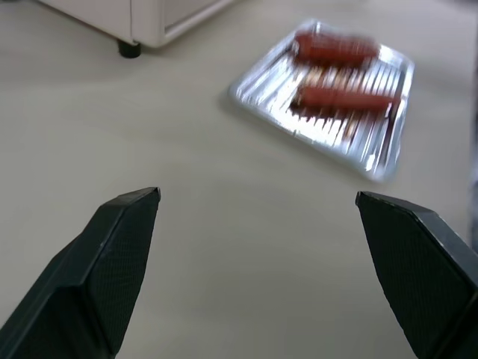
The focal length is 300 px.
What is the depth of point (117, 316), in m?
0.066
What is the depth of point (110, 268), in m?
0.063
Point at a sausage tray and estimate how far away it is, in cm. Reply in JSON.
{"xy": [364, 141], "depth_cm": 24.3}
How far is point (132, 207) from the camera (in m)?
0.076
